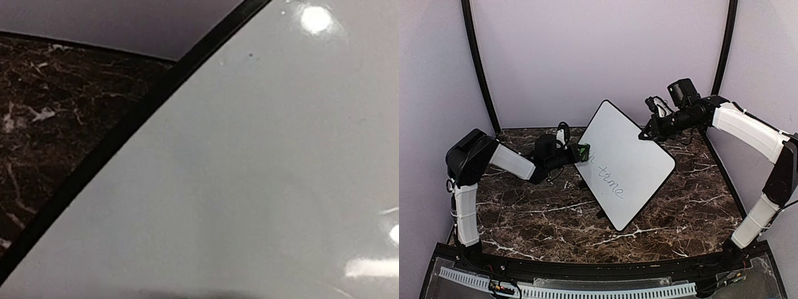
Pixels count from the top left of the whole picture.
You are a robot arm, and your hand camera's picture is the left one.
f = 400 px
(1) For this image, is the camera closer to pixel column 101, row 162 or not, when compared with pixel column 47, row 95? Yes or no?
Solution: yes
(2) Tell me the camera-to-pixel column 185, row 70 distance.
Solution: Roughly 10.0 centimeters from the viewpoint.
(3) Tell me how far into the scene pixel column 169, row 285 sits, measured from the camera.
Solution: It's 9.7 centimeters away.
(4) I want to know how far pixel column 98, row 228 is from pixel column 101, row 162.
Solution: Close to 1.7 centimeters.
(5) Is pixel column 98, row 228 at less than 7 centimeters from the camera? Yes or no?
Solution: no
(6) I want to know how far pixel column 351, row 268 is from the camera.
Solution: I'd say 9.3 centimeters.
